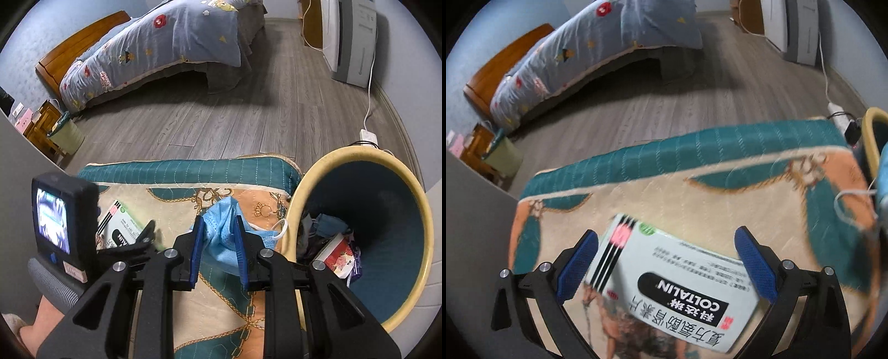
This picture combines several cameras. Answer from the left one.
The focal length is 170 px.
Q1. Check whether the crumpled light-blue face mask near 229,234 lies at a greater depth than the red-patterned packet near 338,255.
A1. No

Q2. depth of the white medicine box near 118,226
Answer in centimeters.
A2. 22.1cm

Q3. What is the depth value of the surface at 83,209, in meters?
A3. 0.090m

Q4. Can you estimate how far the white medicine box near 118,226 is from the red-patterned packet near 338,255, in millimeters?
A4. 382mm

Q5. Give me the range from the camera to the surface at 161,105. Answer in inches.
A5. 33.1in

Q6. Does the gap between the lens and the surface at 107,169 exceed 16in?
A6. No

